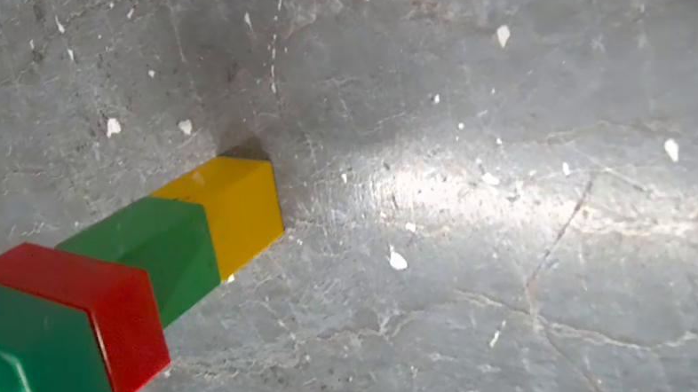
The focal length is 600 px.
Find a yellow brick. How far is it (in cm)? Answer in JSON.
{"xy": [230, 185], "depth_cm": 23.4}
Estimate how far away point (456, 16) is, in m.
0.194
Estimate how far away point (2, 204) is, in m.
0.369
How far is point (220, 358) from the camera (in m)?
0.311
